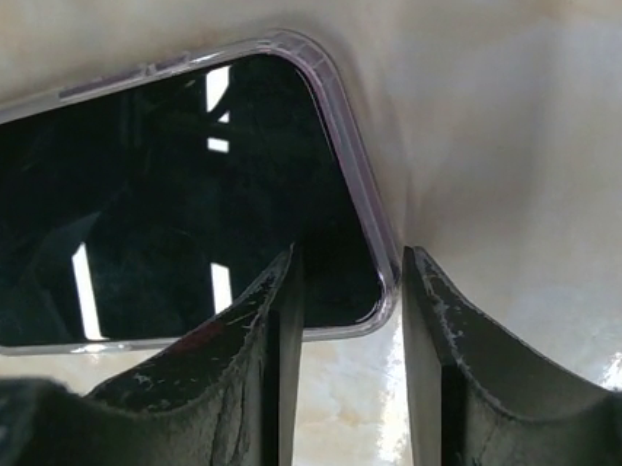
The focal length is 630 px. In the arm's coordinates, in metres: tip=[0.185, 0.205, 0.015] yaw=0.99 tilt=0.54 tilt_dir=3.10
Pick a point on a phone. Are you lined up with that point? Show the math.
Phone: at (114, 197)
Going straight down, the gripper lands at: (353, 259)
Offset right in the picture ≈ -0.064 m
Offset up in the picture ≈ 0.007 m
Picture right, in the arm's axes = (cos(yaw), sin(yaw)) = (cos(0.99), sin(0.99)) = (0.549, 0.836)
Picture up, in the arm's axes = (-sin(yaw), cos(yaw)) = (-0.836, 0.549)
Move = offset right × picture right + offset up × picture up = -0.064 × (0.549, 0.836) + 0.007 × (-0.836, 0.549) = (-0.041, -0.050) m
Goal = tip + move = (0.185, 0.205) + (-0.041, -0.050) = (0.144, 0.155) m
Distance to move = √((-0.041)² + (-0.050)²) = 0.065 m
Lined up (within 0.02 m)? 0.065 ≥ 0.02, so no
